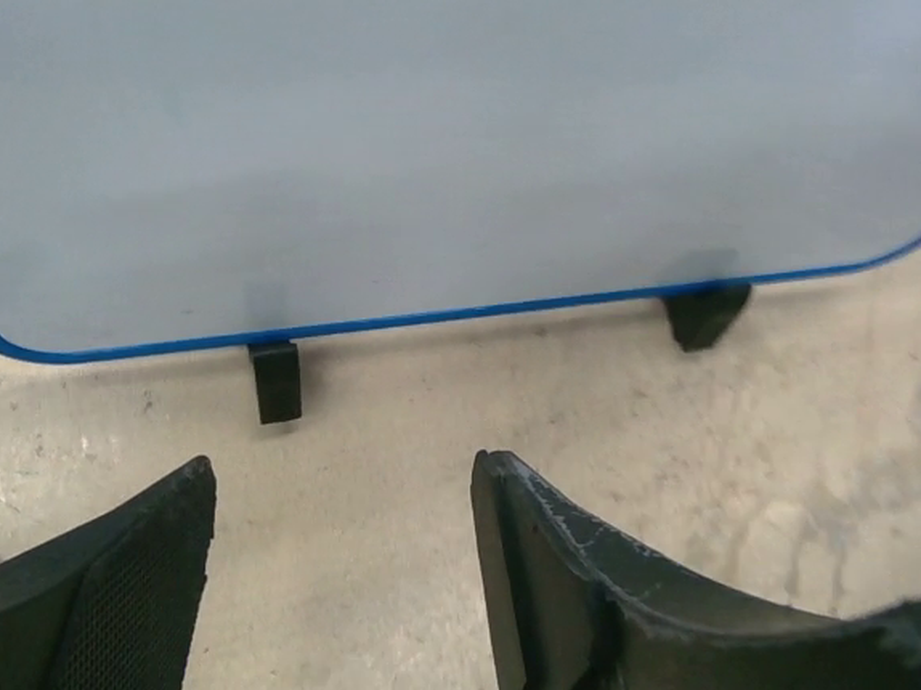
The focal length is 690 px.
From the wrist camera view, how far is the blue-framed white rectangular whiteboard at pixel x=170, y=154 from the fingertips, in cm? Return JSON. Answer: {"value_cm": 7.3}
